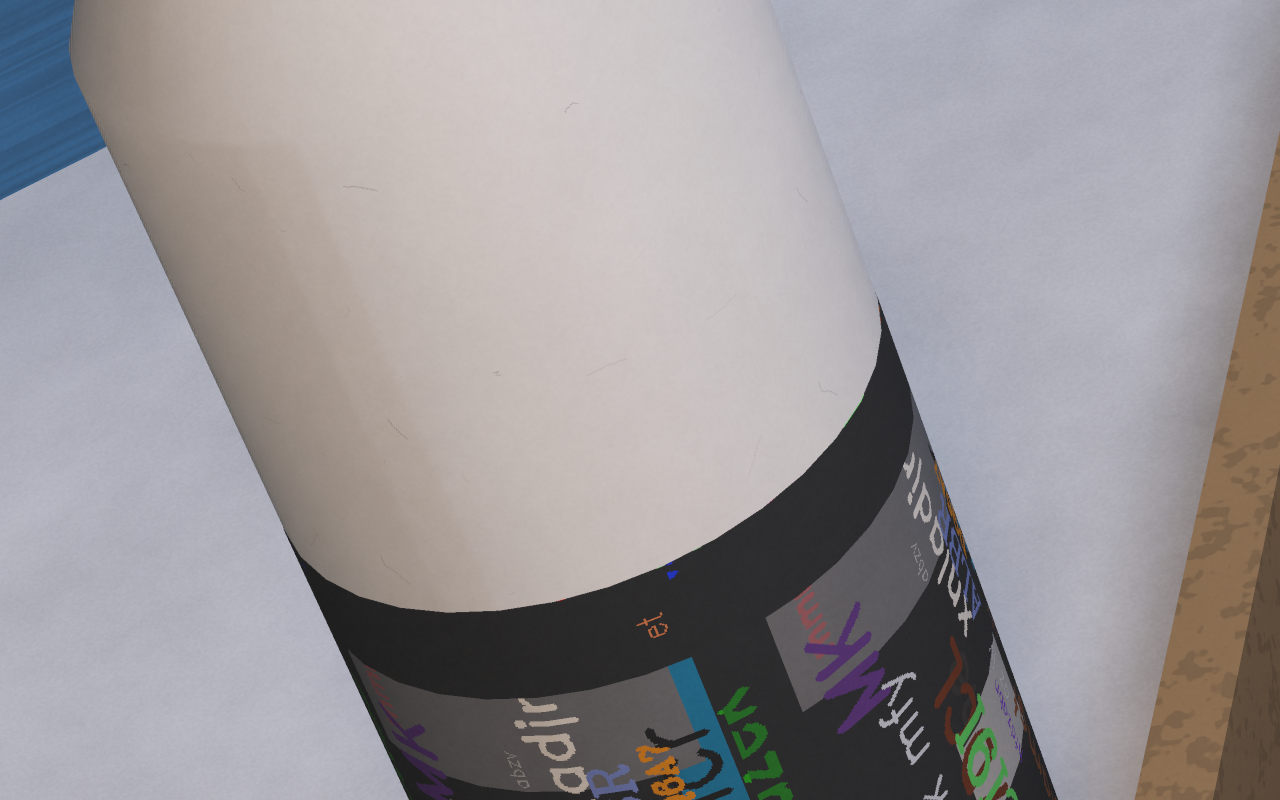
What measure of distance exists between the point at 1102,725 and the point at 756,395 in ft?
0.69

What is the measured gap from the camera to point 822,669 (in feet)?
2.12

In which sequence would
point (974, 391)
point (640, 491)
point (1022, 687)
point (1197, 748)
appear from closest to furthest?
point (640, 491), point (1197, 748), point (1022, 687), point (974, 391)

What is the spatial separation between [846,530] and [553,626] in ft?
0.14

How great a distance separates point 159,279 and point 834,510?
1.349 feet

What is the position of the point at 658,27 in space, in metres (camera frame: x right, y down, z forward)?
(0.002, -0.046, 0.597)

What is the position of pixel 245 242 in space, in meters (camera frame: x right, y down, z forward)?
(-0.050, -0.020, 0.603)

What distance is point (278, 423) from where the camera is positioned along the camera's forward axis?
62.7 centimetres

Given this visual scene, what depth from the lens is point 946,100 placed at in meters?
0.99

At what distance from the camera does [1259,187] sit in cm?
92.7

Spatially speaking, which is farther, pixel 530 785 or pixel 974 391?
pixel 974 391

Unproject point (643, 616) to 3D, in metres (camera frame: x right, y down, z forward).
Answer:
(0.000, 0.028, 0.631)

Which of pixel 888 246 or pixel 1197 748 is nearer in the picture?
pixel 1197 748

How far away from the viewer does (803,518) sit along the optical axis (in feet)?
2.09

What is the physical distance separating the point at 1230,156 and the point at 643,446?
0.34m

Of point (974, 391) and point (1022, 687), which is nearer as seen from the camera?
point (1022, 687)

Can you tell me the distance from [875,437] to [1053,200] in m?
0.31

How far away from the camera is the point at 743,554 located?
0.63m

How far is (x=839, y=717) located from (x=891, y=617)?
1.5 centimetres

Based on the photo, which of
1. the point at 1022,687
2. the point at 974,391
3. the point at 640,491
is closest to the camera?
the point at 640,491

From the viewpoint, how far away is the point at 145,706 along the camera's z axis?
0.91 m

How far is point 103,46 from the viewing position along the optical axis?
1.989ft

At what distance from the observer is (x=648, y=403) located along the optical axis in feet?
2.02
